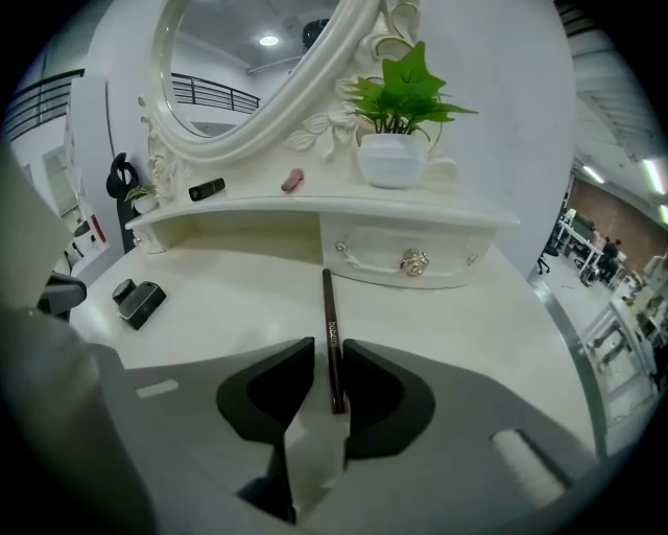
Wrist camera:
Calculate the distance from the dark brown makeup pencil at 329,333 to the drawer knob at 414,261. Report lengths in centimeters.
Approximately 9.1 cm.
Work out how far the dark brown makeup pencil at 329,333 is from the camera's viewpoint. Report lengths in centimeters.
The camera is 12.3 cm from the dark brown makeup pencil at 329,333.
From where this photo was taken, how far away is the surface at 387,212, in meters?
It's roughly 0.104 m from the lens.
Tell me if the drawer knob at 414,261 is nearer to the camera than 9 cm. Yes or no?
No.
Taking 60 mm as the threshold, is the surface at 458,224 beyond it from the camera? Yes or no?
Yes.
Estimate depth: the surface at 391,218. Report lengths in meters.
The depth is 0.115 m.
